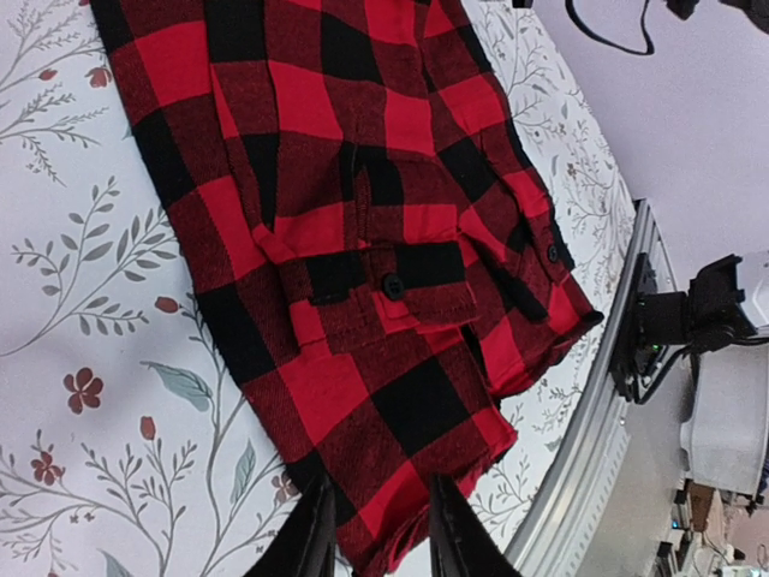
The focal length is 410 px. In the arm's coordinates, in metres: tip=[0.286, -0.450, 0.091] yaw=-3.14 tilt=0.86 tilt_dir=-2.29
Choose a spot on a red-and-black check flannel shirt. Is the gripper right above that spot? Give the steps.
Red-and-black check flannel shirt: at (353, 195)
Where the gripper would land: (261, 431)
Offset right in the image ≈ 0.034 m
Offset up in the image ≈ 0.104 m
Image right, in the arm's axes = (cos(yaw), sin(yaw)) = (cos(-3.14), sin(-3.14)) = (-1.000, -0.002)
Image up, in the arm's axes = (-sin(yaw), cos(yaw)) = (0.002, -1.000)
Move = offset right · image right + offset up · image up = 0.034 · (-1.000, -0.002) + 0.104 · (0.002, -1.000) = (-0.034, -0.104) m
Goal = tip + move = (0.286, -0.450) + (-0.034, -0.104) = (0.252, -0.554) m
Distance to move = √((-0.034)² + (-0.104)²) = 0.109 m
Lined up (within 0.02 m)? 0.109 ≥ 0.02, so no
